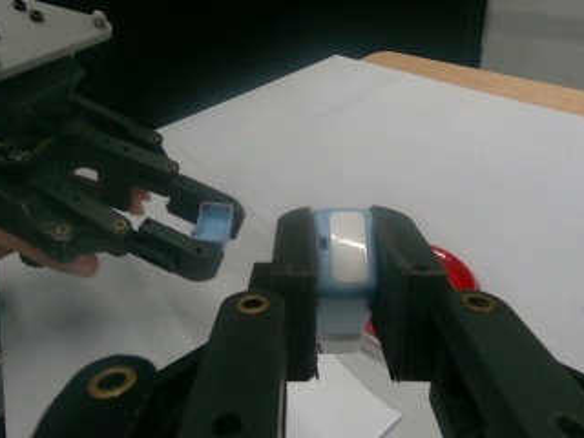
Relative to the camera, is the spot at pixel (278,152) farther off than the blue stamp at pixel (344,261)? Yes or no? yes
